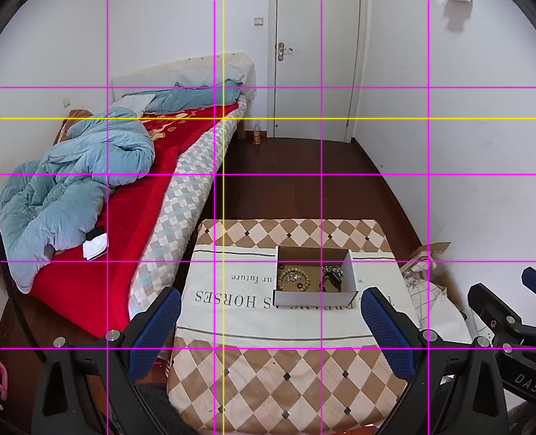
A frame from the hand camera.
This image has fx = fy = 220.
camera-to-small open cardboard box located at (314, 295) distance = 42.5 cm
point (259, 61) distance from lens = 172.9 cm
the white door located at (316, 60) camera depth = 169.6 cm
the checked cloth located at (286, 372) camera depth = 35.3 cm
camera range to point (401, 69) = 109.5 cm
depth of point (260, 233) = 63.5 cm
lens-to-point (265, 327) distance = 42.8 cm
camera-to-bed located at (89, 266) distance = 44.4 cm
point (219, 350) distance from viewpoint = 38.5 cm
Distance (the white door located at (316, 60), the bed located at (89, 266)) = 228.0 cm
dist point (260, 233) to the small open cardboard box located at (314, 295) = 26.5 cm
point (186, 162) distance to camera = 89.0 cm
